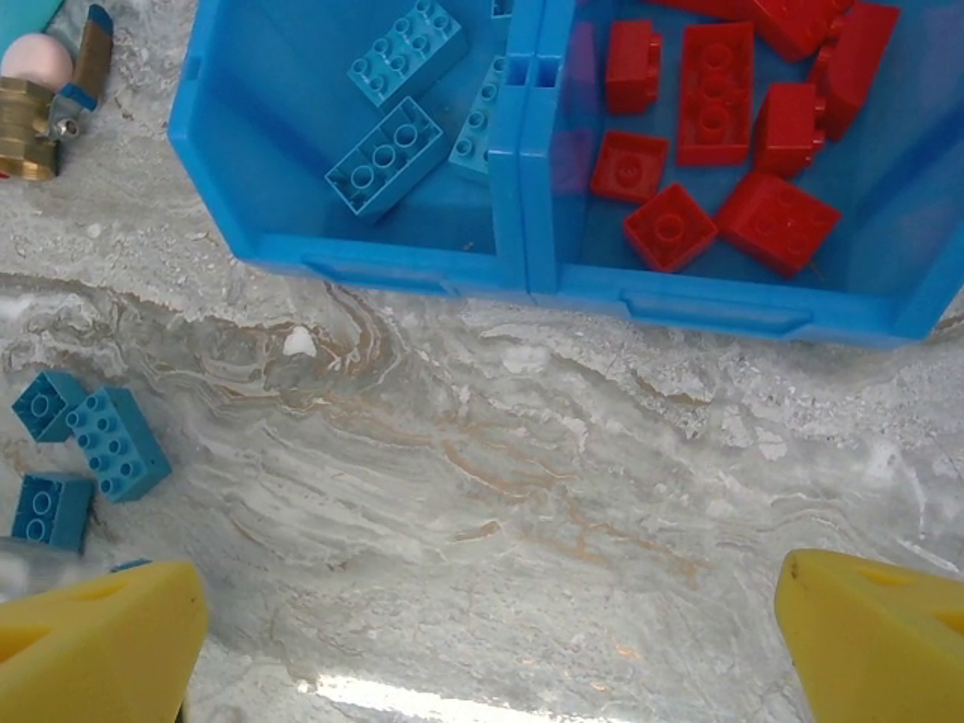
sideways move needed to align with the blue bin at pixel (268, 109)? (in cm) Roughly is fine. left by 10 cm
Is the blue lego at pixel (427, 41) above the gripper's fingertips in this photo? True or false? true
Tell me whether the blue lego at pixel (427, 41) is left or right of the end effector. left
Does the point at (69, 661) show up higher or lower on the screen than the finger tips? lower
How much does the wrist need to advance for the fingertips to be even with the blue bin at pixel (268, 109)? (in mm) about 238 mm
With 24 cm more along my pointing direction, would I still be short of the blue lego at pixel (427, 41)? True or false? true
